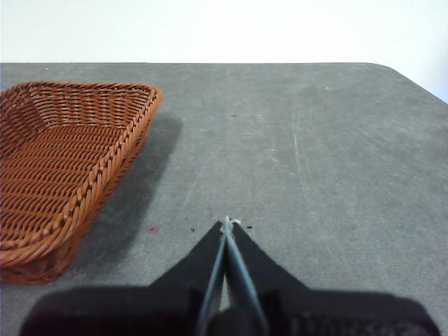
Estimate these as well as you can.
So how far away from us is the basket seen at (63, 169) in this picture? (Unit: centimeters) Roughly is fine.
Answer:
Maybe 34 centimeters.
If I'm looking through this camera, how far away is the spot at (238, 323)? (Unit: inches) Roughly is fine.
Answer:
Its depth is about 4 inches.
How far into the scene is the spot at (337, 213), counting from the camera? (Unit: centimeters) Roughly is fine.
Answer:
Close to 31 centimeters.
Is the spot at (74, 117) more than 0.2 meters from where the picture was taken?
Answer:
Yes.
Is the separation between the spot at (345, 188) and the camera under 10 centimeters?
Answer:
No.
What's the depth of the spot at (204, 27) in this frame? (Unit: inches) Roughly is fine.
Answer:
Somewhere near 26 inches.
